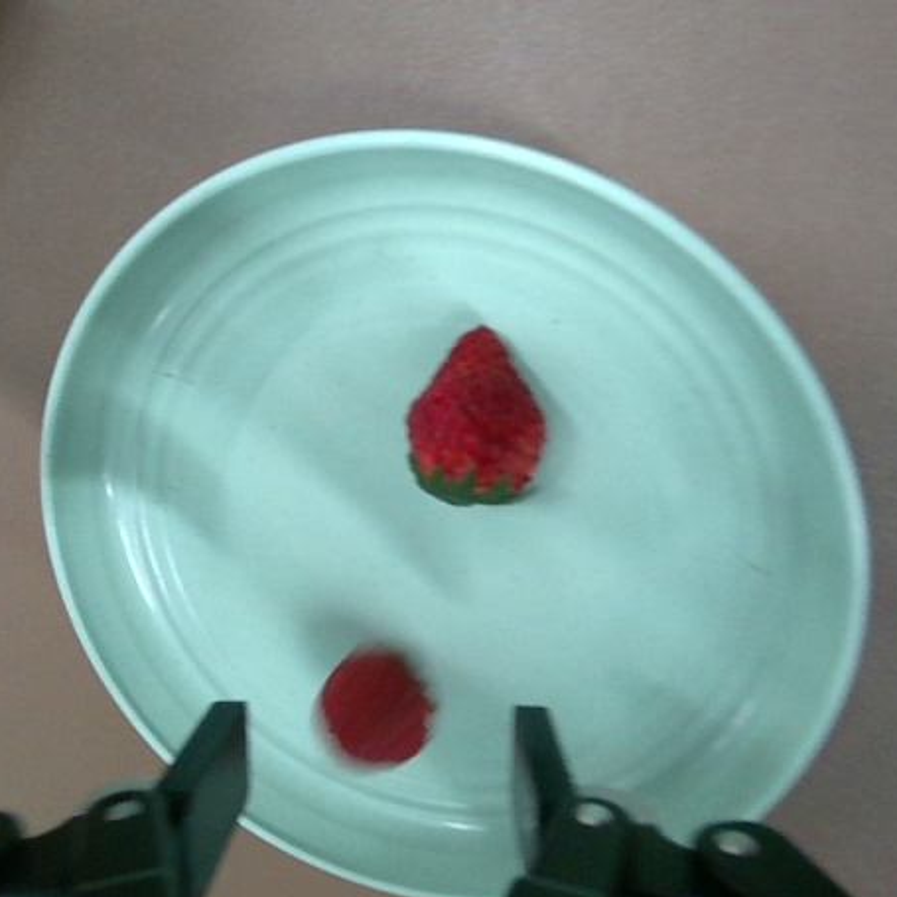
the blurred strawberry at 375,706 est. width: 2.9 centimetres
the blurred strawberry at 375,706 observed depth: 21.2 centimetres
